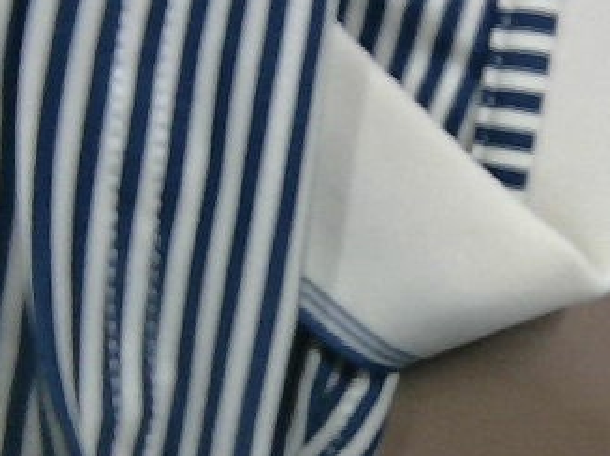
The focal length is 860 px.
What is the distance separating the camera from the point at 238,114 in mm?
136

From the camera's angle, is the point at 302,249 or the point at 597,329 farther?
the point at 597,329

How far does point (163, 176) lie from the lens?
13.6 cm

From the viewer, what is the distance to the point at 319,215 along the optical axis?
0.141 meters

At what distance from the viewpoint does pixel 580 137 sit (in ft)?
0.485

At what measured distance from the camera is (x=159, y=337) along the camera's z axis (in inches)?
5.38

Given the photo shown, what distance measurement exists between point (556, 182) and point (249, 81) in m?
0.055

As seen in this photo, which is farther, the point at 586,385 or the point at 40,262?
the point at 586,385

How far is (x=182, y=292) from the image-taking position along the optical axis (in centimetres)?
13.6

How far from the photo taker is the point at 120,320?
0.135 metres

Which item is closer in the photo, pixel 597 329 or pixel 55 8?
pixel 55 8

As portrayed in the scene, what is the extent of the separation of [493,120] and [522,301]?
0.031 metres

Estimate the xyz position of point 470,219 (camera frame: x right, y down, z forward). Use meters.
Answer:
(0.027, -0.001, 0.141)

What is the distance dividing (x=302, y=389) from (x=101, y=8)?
67 millimetres

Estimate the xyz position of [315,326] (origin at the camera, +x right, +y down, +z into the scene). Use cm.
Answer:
(0.2, 1.6, 14.0)

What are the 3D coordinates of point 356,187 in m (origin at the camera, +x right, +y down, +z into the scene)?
(0.008, -0.007, 0.142)

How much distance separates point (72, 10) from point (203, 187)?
3.2 cm

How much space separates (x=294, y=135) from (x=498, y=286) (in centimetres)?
4.2

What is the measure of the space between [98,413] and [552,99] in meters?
0.090

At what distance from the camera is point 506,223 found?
5.55 inches

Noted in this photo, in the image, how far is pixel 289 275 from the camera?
136 millimetres
